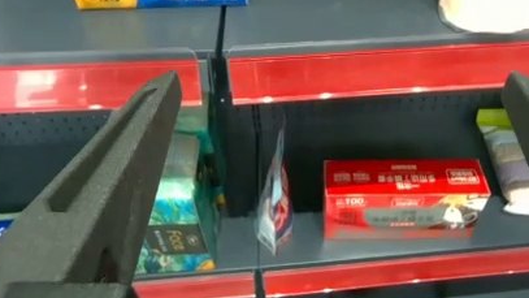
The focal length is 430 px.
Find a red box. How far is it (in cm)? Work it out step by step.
Location: (395, 199)
Opposite edges: (325, 200), (486, 198)
Span in the image = √((486 - 325)² + (200 - 198)²) = 161 px
Real span ≈ 23.3 cm
Depth = focal length · real span / span in the image = 430 · 23.3 / 161 = 62.2 cm
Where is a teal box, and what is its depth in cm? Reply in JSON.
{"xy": [178, 250], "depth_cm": 57.6}
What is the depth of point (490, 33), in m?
0.380
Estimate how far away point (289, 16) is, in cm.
40.5
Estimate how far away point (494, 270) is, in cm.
68.8
